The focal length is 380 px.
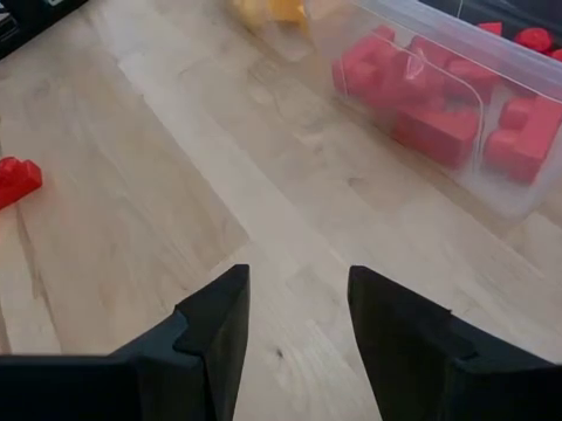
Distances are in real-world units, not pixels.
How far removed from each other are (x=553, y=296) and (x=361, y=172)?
16.3 cm

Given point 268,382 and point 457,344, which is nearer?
point 457,344

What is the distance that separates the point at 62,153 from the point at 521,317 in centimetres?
49.0

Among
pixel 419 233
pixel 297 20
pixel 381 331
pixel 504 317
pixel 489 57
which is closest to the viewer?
pixel 381 331

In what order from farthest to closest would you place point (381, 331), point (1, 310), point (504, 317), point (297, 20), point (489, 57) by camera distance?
1. point (297, 20)
2. point (1, 310)
3. point (504, 317)
4. point (489, 57)
5. point (381, 331)

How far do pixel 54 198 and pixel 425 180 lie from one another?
0.389 metres

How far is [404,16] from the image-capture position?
7.71 inches

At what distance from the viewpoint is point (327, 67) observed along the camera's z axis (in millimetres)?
354

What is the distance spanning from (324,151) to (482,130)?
0.143 meters

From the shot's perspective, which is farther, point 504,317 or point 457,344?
point 504,317

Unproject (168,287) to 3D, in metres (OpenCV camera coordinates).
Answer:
(-0.099, 0.067, 0.326)

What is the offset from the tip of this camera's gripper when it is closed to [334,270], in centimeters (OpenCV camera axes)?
(3.5, 2.8, 18.8)

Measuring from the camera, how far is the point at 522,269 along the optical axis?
0.266 meters

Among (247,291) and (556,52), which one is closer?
(247,291)

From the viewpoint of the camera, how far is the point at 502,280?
0.872 feet

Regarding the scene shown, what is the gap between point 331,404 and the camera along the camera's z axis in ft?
0.828

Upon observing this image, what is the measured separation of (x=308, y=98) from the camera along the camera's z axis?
0.393 meters

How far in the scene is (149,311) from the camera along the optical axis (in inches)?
12.54

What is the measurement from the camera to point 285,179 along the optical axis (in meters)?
0.351

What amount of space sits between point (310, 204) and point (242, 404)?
0.546 ft

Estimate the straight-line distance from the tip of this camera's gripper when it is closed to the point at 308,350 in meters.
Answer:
0.184

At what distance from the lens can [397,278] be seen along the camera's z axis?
283 millimetres

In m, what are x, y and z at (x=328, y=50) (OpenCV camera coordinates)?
(0.041, -0.139, 0.330)

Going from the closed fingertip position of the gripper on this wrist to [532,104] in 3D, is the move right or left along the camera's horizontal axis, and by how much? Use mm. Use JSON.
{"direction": "right", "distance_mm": 120}

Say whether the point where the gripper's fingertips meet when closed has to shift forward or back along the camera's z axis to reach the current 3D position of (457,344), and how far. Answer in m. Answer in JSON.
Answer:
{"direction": "back", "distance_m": 0.046}

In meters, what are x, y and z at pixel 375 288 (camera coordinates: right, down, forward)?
(0.022, 0.018, 0.088)

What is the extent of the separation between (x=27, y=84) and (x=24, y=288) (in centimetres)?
34.8
